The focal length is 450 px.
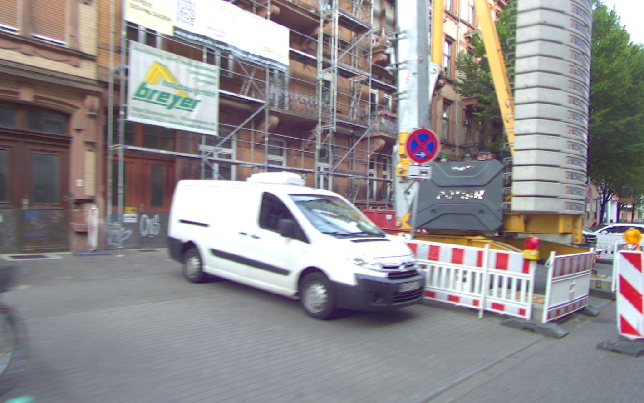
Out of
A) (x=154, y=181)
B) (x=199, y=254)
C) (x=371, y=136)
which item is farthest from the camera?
(x=371, y=136)

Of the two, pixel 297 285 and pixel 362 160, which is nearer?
pixel 297 285

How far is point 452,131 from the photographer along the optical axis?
90.6 feet

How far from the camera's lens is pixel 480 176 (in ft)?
31.5

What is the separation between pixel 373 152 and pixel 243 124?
693 cm

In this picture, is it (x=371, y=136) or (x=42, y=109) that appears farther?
(x=371, y=136)

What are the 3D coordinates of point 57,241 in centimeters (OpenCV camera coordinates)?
(-689, 101, 1104)

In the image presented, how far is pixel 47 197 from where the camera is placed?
35.8 feet

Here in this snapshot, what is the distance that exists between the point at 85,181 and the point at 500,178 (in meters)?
9.92

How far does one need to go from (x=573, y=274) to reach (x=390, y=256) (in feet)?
10.0

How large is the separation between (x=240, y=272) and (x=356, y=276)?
92.1 inches

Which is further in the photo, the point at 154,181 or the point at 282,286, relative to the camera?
the point at 154,181

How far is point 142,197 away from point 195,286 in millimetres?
6162

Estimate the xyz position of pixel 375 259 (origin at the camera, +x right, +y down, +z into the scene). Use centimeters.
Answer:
(71, 76, 624)

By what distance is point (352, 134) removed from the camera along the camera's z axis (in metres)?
19.9

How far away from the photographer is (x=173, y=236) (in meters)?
8.78

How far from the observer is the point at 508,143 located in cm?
904

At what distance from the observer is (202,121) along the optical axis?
42.5 ft

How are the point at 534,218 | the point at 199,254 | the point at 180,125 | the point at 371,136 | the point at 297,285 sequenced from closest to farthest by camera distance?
the point at 297,285 < the point at 199,254 < the point at 534,218 < the point at 180,125 < the point at 371,136

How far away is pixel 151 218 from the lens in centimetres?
1313

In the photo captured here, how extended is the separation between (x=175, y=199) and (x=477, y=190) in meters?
6.18

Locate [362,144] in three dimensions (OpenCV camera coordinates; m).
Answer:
(1.76, -2.42, 20.49)

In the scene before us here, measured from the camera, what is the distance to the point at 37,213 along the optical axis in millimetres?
10700
